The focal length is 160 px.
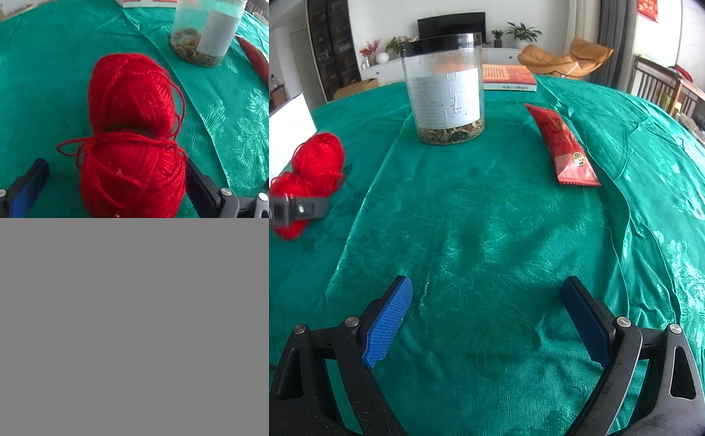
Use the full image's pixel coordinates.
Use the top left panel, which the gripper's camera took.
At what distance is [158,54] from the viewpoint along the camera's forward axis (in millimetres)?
188

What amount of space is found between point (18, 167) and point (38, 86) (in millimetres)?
91

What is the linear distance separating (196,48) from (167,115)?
134 millimetres

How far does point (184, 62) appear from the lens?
18.4 cm

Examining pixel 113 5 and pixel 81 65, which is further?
pixel 113 5

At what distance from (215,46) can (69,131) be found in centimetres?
18.5

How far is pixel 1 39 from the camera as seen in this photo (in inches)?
8.45

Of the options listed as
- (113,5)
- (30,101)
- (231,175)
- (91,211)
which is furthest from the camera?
(113,5)

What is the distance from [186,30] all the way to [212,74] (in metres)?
0.063

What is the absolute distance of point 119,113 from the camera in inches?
3.19

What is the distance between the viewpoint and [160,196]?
2.41 inches

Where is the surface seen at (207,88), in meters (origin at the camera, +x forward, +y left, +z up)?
(0.164, -0.084, 0.023)

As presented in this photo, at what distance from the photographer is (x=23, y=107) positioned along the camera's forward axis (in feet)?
0.431

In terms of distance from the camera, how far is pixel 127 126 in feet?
0.269

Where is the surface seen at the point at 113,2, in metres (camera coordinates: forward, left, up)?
(0.294, 0.039, 0.247)

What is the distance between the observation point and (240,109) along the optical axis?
0.152 m

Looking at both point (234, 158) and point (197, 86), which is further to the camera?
point (197, 86)
